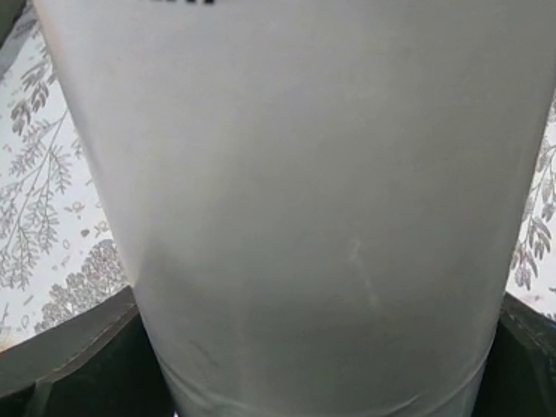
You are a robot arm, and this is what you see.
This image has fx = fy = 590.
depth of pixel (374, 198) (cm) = 6.4
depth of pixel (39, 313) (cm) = 42.5
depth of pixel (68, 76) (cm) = 7.1
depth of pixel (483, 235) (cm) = 7.5
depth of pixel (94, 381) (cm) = 9.0
